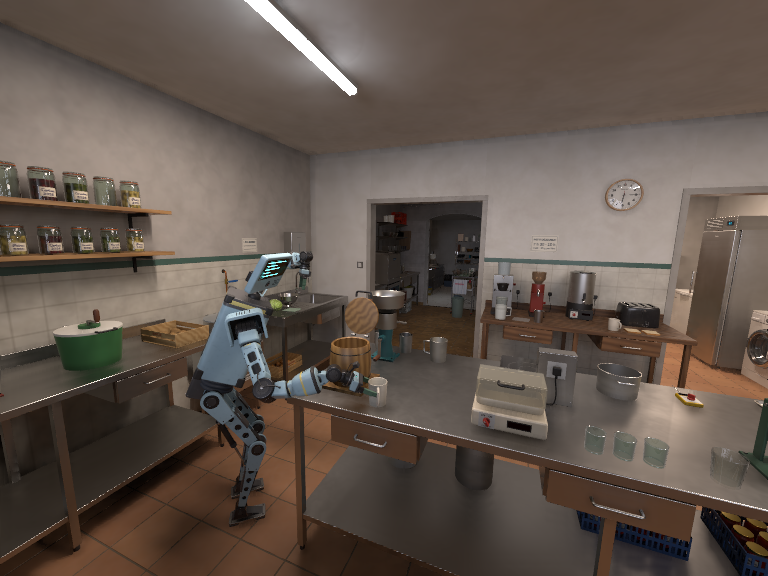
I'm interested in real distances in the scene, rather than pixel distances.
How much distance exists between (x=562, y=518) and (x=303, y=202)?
4.03 metres

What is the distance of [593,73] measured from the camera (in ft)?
6.87

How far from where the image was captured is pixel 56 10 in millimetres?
1586

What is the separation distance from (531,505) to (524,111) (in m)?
2.92

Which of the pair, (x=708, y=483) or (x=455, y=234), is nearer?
(x=708, y=483)

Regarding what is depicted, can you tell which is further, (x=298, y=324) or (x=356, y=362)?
(x=298, y=324)

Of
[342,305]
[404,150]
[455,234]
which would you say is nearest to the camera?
[404,150]

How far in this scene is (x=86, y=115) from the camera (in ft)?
6.71

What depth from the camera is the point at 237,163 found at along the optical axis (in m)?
3.18

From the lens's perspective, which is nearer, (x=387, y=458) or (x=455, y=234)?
(x=387, y=458)

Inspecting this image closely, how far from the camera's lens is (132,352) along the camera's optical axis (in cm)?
205.9

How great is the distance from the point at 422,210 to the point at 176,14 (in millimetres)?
6411

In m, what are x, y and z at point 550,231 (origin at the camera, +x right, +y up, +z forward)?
(1.769, 0.600, 3.346)

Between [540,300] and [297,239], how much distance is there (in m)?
2.89

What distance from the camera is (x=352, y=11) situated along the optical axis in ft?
5.11

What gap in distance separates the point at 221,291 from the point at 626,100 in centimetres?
387.8

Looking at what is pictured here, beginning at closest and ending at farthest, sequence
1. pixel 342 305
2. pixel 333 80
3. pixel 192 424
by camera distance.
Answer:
pixel 333 80 < pixel 192 424 < pixel 342 305

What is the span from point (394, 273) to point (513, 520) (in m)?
4.45

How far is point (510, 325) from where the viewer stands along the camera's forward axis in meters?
3.00

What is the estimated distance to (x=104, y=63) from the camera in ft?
6.79

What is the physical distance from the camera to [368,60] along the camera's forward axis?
198.4cm

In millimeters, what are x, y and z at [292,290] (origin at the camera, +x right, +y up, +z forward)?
(-1195, -33, 4113)

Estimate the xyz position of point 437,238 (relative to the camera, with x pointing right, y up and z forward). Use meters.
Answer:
(1.965, 1.818, 11.568)
